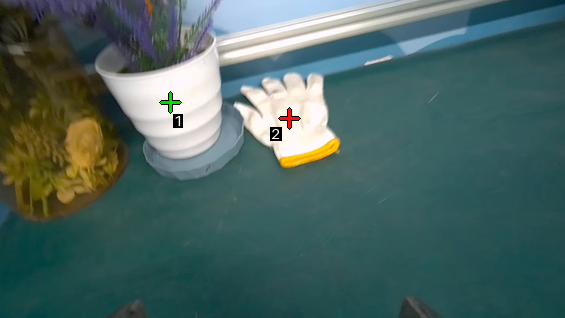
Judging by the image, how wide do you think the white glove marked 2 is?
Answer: approximately 3.9 inches
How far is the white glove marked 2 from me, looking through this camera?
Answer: approximately 12.8 inches
